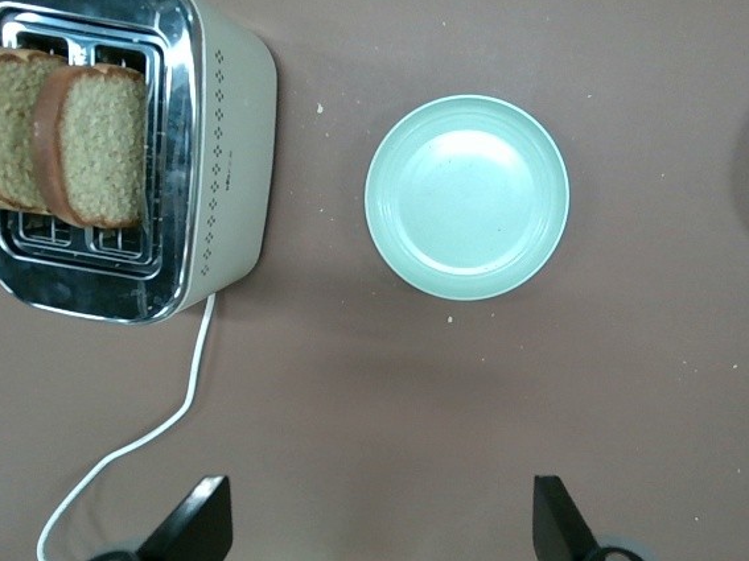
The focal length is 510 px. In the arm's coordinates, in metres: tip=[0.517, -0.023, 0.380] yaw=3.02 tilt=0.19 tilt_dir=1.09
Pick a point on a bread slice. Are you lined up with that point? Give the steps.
Bread slice: at (90, 106)
Spot straight below the gripper: (430, 258)
Gap right in the picture ≈ -0.203 m
Gap up in the picture ≈ 0.136 m
Picture right, in the arm's axes = (cos(yaw), sin(yaw)) = (cos(3.02), sin(3.02)) = (-0.993, 0.121)
Picture up, in the arm's axes = (-sin(yaw), cos(yaw)) = (-0.121, -0.993)
Move = gap right * picture right + gap up * picture up = -0.203 * (-0.993, 0.121) + 0.136 * (-0.121, -0.993) = (0.185, -0.160) m
Goal = tip + move = (0.517, -0.023) + (0.185, -0.160) = (0.702, -0.183) m
Length of the move = sqrt(0.185^2 + (-0.160)^2) = 0.245 m
Lined up (within 0.02 m)? 0.245 >= 0.02, so no
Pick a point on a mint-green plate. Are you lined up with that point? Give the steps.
Mint-green plate: at (466, 188)
Spot straight below the gripper: (430, 258)
Gap right in the picture ≈ 0.038 m
Gap up in the picture ≈ 0.070 m
Picture right, in the arm's axes = (cos(yaw), sin(yaw)) = (cos(3.02), sin(3.02)) = (-0.993, 0.121)
Picture up, in the arm's axes = (-sin(yaw), cos(yaw)) = (-0.121, -0.993)
Move = gap right * picture right + gap up * picture up = 0.038 * (-0.993, 0.121) + 0.070 * (-0.121, -0.993) = (-0.046, -0.065) m
Goal = tip + move = (0.517, -0.023) + (-0.046, -0.065) = (0.471, -0.088) m
Length of the move = sqrt((-0.046)^2 + (-0.065)^2) = 0.080 m
Lined up (within 0.02 m)? 0.080 >= 0.02, so no
